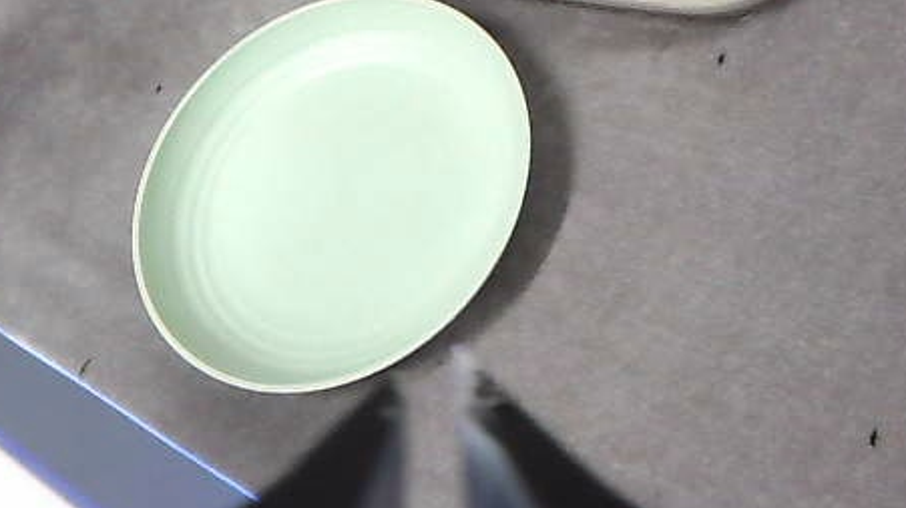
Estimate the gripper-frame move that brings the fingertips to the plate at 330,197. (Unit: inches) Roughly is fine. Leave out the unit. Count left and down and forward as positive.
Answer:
2, 3, 11
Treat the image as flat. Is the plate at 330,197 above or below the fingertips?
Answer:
Above
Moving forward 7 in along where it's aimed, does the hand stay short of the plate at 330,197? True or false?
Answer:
True
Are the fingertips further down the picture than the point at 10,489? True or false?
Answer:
False
